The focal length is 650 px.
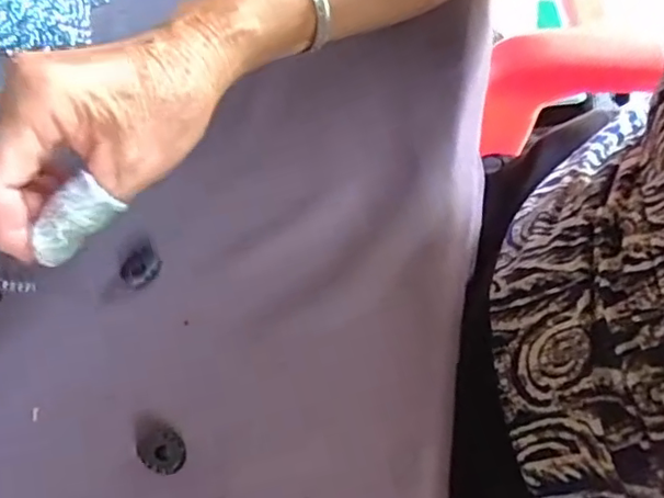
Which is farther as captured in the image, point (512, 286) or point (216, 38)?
point (512, 286)

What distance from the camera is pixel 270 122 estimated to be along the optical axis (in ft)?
1.26

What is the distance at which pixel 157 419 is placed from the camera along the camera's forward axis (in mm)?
308

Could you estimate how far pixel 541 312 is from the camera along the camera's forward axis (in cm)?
32.0

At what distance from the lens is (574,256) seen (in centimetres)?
31.5

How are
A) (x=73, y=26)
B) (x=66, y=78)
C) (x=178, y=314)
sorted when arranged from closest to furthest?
(x=66, y=78) < (x=178, y=314) < (x=73, y=26)

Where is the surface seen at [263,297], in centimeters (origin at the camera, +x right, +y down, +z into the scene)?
(-3.5, 2.5, 32.9)

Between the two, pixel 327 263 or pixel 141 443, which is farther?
pixel 327 263

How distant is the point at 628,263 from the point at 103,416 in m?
0.25

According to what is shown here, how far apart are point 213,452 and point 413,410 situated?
0.10 meters

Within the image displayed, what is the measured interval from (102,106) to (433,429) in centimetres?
20.6

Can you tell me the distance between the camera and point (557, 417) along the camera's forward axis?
30.4 centimetres

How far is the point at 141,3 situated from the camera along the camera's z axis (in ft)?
1.43

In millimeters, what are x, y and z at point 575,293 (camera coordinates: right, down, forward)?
(115, 21, 306)

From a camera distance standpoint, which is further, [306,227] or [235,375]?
[306,227]

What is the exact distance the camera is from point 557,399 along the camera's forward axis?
30.5cm

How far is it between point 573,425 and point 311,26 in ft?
0.76

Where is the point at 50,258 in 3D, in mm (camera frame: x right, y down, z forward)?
(-123, 4, 283)

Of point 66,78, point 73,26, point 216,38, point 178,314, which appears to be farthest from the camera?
point 73,26

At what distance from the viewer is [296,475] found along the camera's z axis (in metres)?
0.29

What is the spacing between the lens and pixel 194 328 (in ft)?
1.08

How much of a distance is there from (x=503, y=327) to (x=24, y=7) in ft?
1.19

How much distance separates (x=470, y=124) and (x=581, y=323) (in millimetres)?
136
